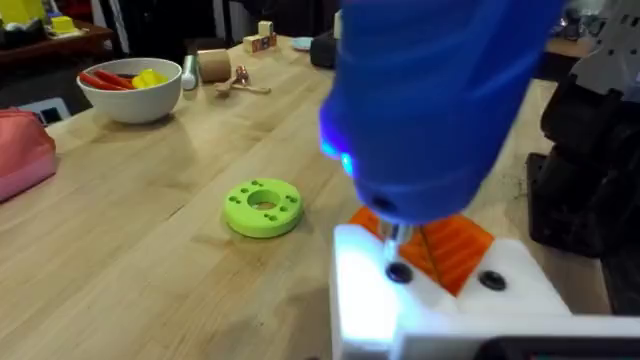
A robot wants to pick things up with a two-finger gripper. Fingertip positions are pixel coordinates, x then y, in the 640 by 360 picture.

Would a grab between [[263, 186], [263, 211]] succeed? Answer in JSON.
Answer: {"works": true}

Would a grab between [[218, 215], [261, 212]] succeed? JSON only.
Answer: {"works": true}

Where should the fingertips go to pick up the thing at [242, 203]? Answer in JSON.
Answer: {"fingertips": [[220, 242], [267, 208]]}

